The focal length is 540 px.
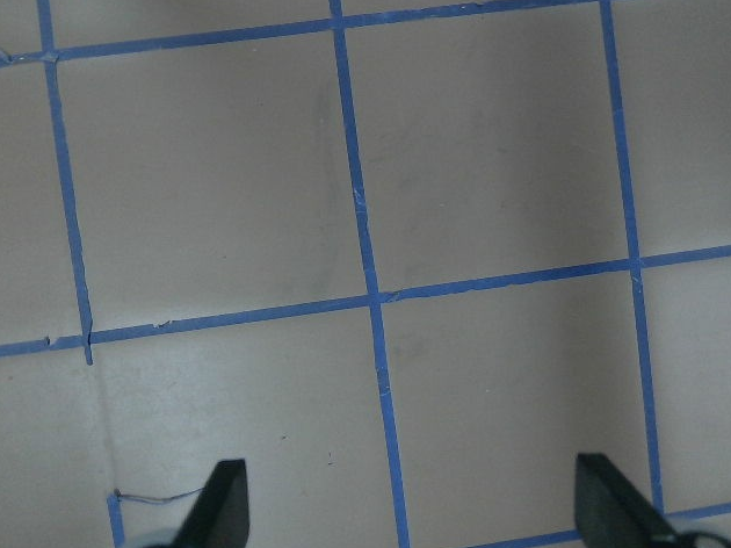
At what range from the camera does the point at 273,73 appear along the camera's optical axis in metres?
0.464

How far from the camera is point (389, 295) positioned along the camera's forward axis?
47.8cm

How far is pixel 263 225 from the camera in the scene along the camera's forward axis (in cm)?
46.9

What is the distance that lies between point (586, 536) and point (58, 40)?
20.40 inches

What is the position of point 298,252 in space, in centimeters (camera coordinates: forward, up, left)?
(47.2, 1.9, 5.8)

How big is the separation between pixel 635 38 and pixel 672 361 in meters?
0.294

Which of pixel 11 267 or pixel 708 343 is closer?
pixel 11 267

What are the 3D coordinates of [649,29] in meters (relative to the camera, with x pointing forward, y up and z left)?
(0.480, 0.219, -0.254)

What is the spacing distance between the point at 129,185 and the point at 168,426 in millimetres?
212

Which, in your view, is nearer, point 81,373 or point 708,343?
point 81,373

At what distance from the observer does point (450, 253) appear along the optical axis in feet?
1.573

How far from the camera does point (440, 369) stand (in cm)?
48.4

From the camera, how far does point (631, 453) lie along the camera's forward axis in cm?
49.7

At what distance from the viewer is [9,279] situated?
1.507 feet

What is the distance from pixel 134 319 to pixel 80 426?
10.4 centimetres

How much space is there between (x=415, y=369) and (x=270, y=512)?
0.594 feet

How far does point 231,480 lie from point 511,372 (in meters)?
0.393

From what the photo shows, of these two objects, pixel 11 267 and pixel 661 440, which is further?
pixel 661 440

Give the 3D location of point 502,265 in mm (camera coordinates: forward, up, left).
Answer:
(483, 8, -123)

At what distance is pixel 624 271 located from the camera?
0.489 meters

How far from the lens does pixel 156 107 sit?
18.10 inches
